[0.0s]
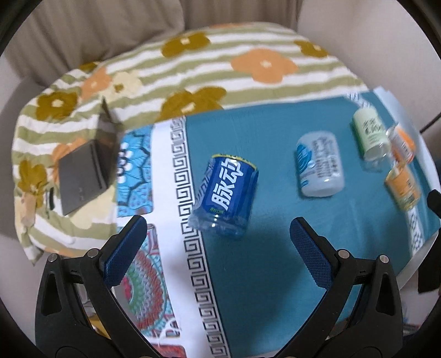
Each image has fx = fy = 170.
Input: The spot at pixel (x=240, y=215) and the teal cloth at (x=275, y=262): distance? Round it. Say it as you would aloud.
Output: Nine centimetres.
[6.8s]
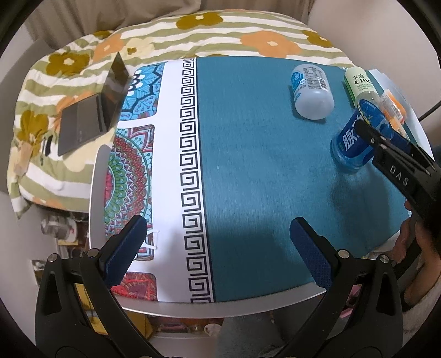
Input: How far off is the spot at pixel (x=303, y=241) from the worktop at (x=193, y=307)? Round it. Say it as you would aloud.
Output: Fourteen centimetres.
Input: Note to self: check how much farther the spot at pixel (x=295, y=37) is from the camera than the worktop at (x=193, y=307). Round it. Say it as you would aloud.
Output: Fifty-one centimetres.
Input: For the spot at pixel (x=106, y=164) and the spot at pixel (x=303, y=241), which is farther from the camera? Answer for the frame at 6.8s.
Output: The spot at pixel (x=106, y=164).
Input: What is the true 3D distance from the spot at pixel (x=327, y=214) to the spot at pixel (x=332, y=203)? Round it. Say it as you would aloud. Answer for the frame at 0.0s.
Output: Two centimetres.
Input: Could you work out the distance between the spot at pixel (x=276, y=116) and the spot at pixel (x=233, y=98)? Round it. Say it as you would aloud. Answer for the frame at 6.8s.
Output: Seven centimetres.
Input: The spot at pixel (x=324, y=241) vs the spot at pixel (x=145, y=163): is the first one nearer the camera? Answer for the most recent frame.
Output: Yes.
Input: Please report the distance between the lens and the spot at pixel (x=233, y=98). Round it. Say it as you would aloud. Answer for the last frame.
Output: Twenty-five centimetres.
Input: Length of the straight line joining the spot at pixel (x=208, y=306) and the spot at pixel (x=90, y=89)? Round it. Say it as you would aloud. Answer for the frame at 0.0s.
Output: One hundred ten centimetres.
